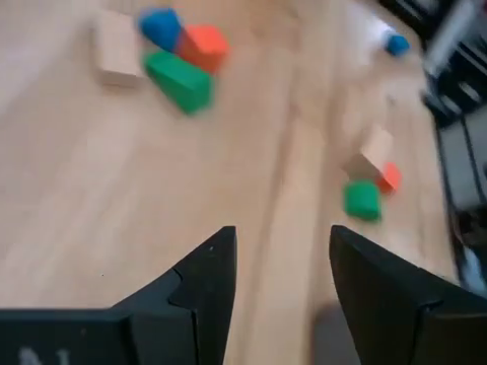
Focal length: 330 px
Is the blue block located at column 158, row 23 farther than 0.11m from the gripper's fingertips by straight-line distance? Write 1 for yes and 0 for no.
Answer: 1
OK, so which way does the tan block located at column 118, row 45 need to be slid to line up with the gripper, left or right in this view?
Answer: Right
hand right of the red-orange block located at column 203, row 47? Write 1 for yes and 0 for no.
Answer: 1
